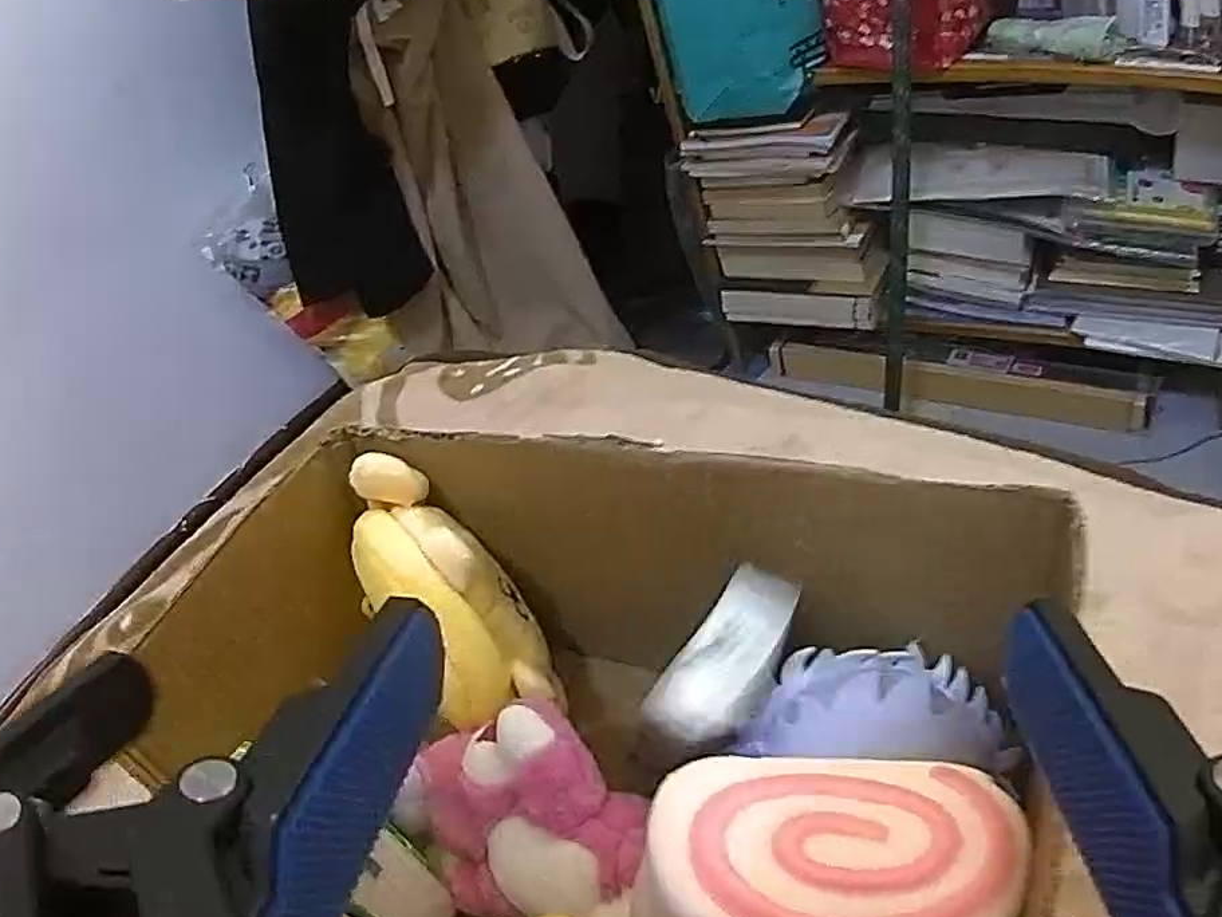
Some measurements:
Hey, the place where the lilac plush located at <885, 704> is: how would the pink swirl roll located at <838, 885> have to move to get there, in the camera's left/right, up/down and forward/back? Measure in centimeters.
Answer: right: 2.1 cm; up: 0.7 cm; forward: 7.2 cm
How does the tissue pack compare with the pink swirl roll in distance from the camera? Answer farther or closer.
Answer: farther
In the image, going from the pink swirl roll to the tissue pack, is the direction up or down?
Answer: up
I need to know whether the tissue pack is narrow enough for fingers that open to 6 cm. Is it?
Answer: yes
